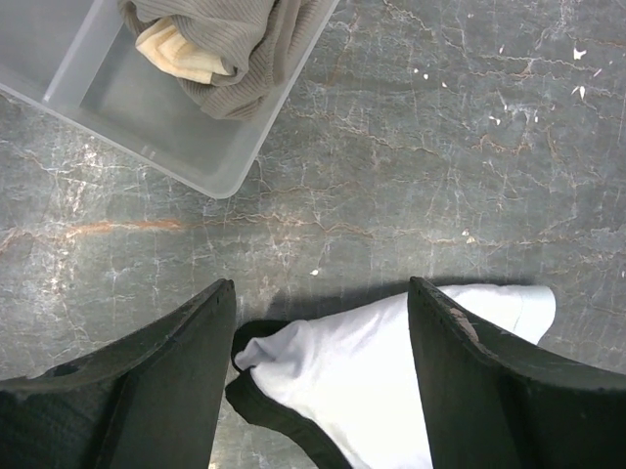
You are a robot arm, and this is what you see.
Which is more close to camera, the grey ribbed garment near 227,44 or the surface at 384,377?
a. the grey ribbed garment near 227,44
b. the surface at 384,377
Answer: a.
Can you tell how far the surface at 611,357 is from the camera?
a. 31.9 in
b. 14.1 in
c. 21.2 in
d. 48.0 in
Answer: b.
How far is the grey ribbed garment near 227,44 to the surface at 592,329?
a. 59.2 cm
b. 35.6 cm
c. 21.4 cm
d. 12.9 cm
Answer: b.
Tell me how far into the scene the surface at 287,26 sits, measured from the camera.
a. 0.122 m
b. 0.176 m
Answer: b.
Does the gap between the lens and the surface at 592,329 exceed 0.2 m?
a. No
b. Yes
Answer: b.
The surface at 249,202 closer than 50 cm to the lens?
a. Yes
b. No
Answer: a.
